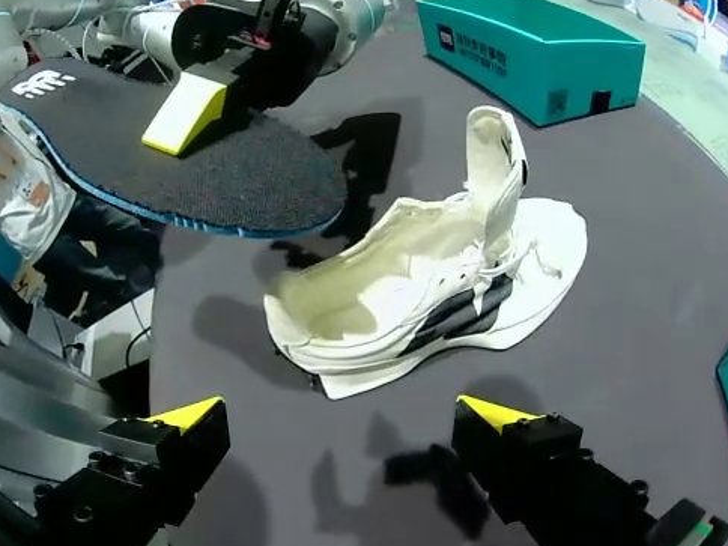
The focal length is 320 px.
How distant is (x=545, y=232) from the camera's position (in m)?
0.232

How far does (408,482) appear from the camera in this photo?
21.3 centimetres

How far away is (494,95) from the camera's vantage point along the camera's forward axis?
0.452 meters

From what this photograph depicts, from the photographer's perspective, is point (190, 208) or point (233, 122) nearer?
point (190, 208)

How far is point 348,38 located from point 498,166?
0.560ft

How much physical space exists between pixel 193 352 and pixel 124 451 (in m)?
0.307

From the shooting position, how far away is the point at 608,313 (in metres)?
0.238

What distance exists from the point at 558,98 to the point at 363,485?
52.5 cm

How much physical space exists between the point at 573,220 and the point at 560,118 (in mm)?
258

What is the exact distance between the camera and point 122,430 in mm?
59

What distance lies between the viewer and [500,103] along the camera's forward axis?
0.438m

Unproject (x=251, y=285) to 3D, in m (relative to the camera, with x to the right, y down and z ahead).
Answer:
(-0.130, 0.013, 0.357)

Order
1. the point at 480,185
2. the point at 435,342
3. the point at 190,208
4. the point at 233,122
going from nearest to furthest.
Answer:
the point at 190,208, the point at 233,122, the point at 480,185, the point at 435,342

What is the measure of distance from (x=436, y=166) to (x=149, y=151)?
347mm

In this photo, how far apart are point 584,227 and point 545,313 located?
3.46 inches

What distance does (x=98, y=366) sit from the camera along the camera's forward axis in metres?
0.650

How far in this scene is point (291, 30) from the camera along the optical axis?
152 mm

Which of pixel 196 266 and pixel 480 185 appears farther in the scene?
pixel 196 266

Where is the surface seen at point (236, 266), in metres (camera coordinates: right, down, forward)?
(-0.158, -0.009, 0.378)

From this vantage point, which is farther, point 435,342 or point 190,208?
point 435,342

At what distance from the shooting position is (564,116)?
1.229 feet

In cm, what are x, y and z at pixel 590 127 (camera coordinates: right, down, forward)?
(35.9, -23.2, 37.0)

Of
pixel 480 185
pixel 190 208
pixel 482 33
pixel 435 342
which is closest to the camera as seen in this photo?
pixel 190 208
